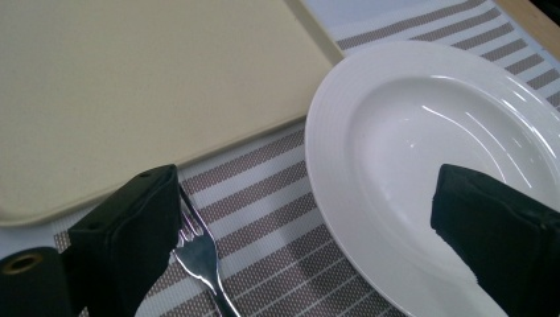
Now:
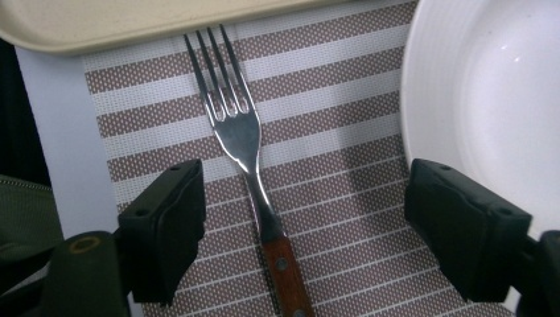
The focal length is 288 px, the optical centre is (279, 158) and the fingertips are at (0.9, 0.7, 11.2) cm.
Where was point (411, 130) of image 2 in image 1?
[329, 217]
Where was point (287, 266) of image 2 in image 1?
out of view
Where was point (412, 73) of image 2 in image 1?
[317, 173]
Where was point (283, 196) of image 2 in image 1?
[247, 300]
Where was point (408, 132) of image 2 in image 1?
[327, 216]
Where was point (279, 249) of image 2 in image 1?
out of view
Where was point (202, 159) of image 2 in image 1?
[168, 285]
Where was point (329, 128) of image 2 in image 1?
[272, 230]
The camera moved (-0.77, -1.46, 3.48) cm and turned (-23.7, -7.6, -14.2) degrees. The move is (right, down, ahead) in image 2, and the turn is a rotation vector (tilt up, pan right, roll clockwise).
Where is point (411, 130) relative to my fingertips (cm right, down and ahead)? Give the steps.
Match in image 1: (329, 217)
Lens distortion: small
Corrected for the turn = (329, 217) rotated by (23.7, 7.6, 14.2) degrees = (368, 113)
Parallax in x = 368 - 411 = -43 px
Pixels from centre = 368 - 279 = 89 px
Depth = (focal length · move right - pixels from centre · move ahead) / parallax = (288 · (-0.77) - 89 · 3.48) / (-43) = (-221.76 - 309.72) / (-43) = -531.48 / (-43) = 12.4 cm
Right of the camera = (x - centre x) · depth / focal length = (411 - 279) · 12.4 / 288 = 5.7 cm
Down from the camera = (y - centre y) · depth / focal length = (130 - 158) · 12.4 / 288 = -1.2 cm
Offset = (right, down, depth) - fingertips = (5.7, -1.2, 12.4) - (0.9, 0.7, 11.2) = (4.8, -1.9, 1.2) cm
Is that point where the fingertips would close? no
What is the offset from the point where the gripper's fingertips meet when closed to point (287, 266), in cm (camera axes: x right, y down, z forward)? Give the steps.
Match in image 1: out of view, so can't triangulate
Depth by eye ≈ 13.9 cm
Right of the camera = (x - centre x) · depth / focal length = (287 - 279) · 13.9 / 288 = 0.4 cm
Down from the camera = (y - centre y) · depth / focal length = (266 - 158) · 13.9 / 288 = 5.2 cm
Offset = (right, down, depth) - fingertips = (0.4, 5.2, 13.9) - (0.9, 0.7, 11.2) = (-0.5, 4.5, 2.7) cm
Is that point where the fingertips would close? no
